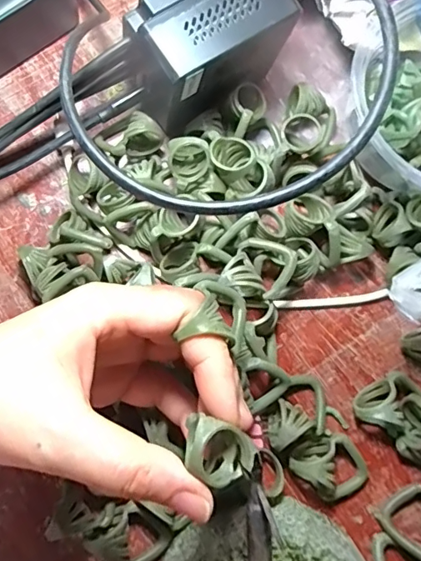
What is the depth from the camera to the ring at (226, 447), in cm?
17.8
